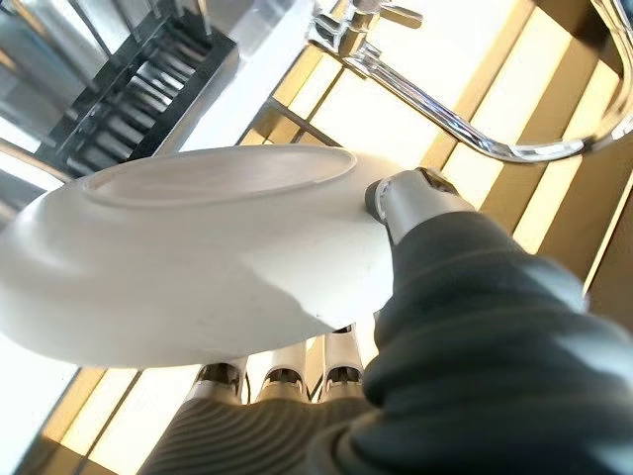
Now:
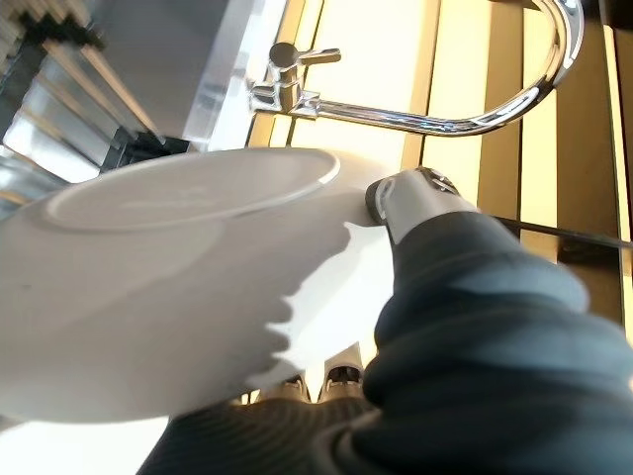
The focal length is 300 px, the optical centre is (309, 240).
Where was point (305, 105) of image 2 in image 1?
[360, 58]
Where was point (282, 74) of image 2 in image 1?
[355, 15]
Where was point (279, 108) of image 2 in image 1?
[335, 50]
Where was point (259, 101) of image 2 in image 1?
[318, 33]
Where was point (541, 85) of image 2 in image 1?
[587, 142]
